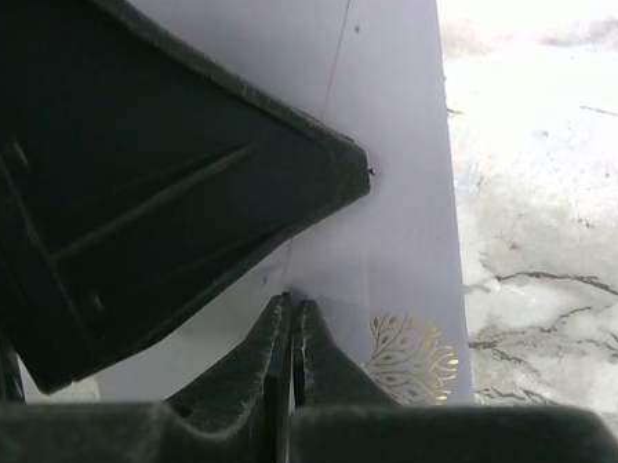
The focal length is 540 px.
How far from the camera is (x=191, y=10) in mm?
146

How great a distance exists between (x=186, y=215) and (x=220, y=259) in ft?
0.041

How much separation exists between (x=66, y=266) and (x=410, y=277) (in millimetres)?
90

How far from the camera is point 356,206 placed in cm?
14.7

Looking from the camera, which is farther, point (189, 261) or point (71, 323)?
point (189, 261)

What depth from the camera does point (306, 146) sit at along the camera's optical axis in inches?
4.80

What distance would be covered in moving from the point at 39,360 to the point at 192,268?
0.034 m

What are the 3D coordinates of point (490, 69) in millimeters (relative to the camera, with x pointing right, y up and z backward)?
(47, 42, -139)

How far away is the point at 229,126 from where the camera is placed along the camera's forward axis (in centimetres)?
10.9

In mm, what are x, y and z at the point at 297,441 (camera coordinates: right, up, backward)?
(-1, -13, -32)

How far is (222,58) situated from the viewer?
0.481ft

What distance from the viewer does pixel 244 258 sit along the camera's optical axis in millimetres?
117

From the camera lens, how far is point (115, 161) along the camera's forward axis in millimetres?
97

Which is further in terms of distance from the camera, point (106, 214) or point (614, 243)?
point (614, 243)

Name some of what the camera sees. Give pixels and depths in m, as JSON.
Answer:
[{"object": "little gold leaf emblem", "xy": [411, 356], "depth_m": 0.151}]

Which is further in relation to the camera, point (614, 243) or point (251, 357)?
point (614, 243)

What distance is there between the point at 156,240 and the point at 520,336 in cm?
10.1

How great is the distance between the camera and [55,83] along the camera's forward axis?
8.7 cm
